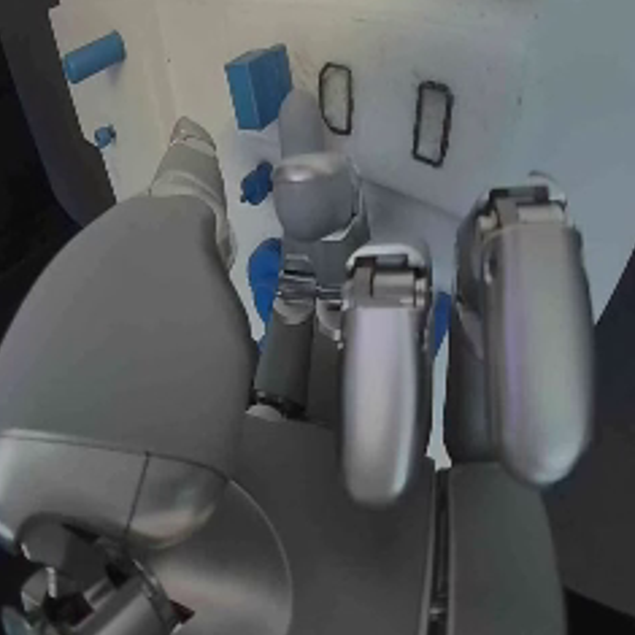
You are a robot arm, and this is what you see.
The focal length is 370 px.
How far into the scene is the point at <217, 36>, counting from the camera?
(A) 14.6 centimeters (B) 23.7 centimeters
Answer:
A
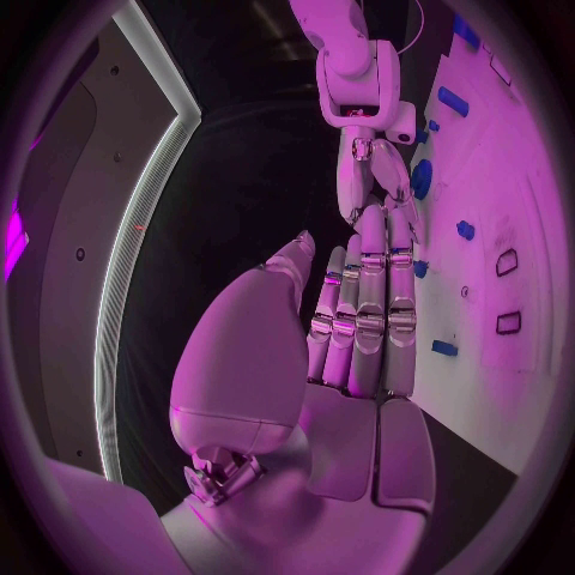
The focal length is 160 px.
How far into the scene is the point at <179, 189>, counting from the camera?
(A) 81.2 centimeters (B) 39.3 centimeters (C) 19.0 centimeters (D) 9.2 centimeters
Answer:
A
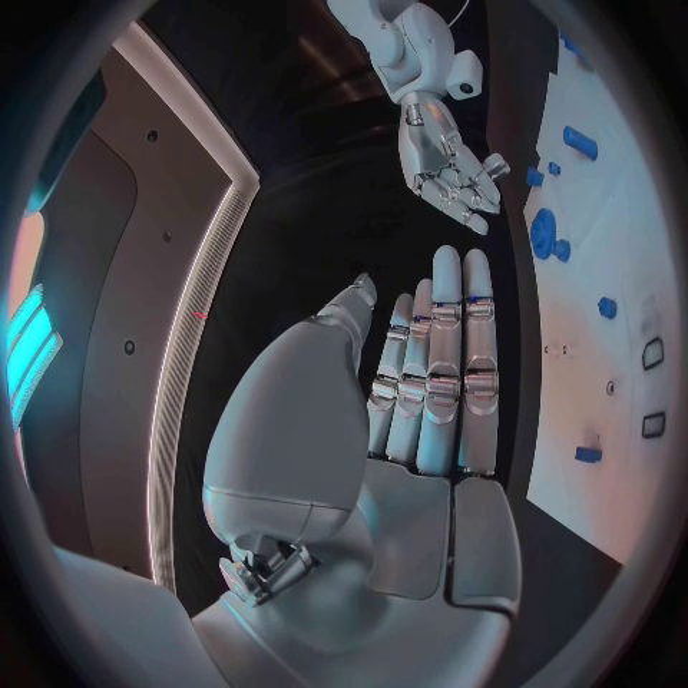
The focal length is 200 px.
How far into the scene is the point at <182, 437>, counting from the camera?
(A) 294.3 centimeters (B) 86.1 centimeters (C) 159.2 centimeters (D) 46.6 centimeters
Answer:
B
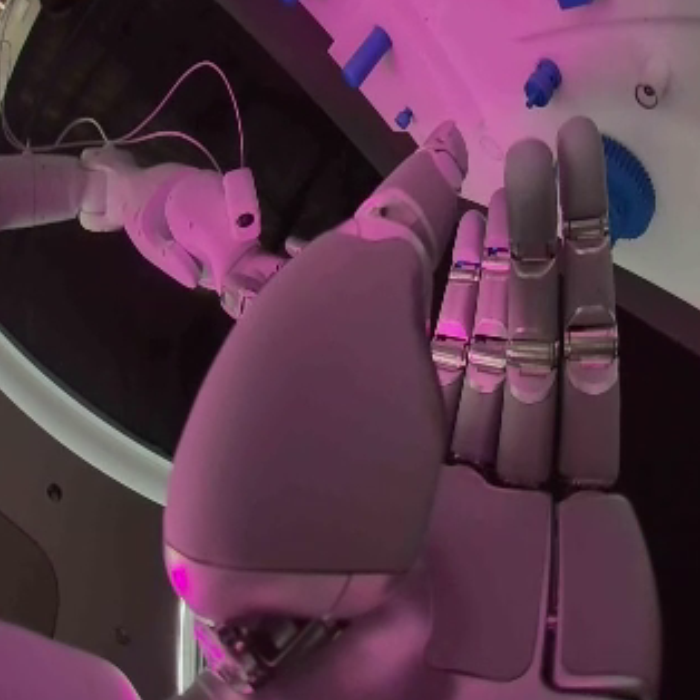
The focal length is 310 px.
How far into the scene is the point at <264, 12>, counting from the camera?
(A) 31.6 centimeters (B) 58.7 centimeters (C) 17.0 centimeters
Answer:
A
